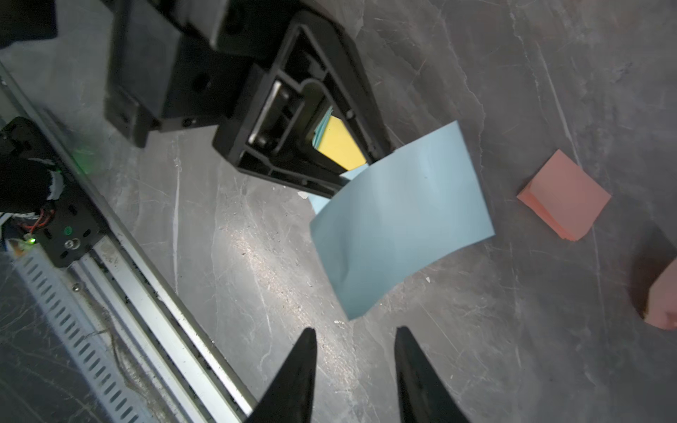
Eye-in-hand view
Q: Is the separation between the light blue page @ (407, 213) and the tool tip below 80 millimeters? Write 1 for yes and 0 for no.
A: 1
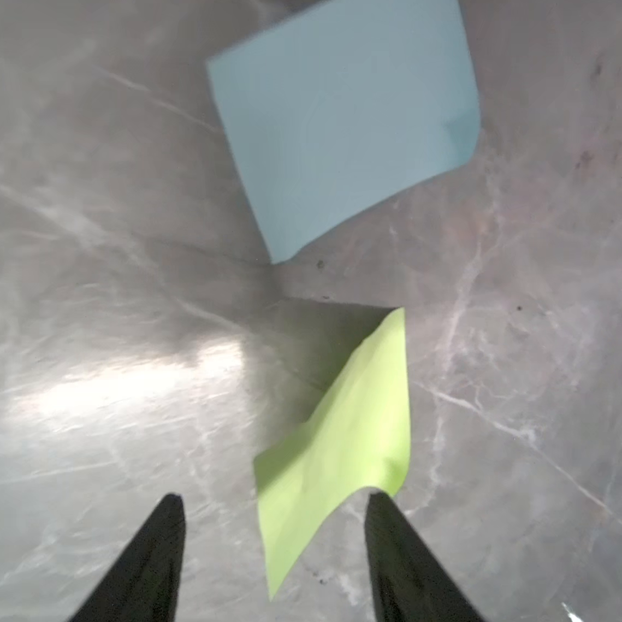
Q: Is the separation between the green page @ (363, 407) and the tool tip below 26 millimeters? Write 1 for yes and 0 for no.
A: 0
